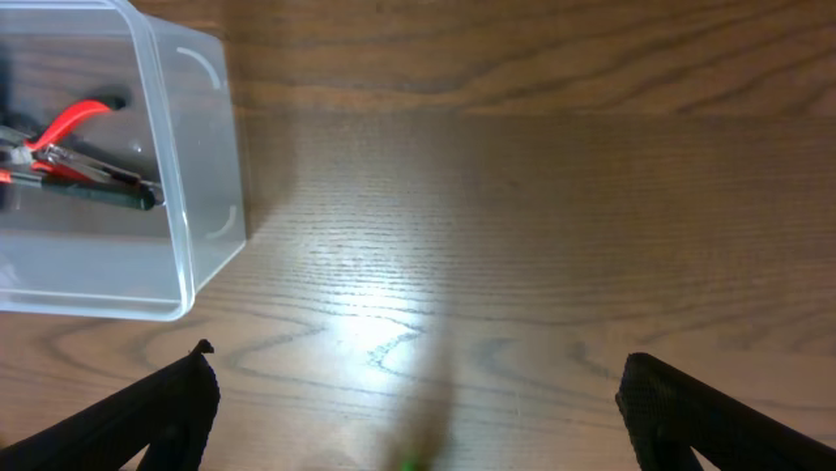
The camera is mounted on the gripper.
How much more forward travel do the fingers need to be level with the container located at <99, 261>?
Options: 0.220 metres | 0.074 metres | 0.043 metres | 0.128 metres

0.220 metres

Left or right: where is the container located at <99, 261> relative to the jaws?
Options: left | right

left

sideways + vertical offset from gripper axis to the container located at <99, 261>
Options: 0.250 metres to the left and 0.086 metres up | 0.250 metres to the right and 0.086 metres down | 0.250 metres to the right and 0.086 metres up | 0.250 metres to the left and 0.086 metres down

0.250 metres to the left and 0.086 metres down

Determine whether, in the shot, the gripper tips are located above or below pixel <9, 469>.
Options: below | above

above

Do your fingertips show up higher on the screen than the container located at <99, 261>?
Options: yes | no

no

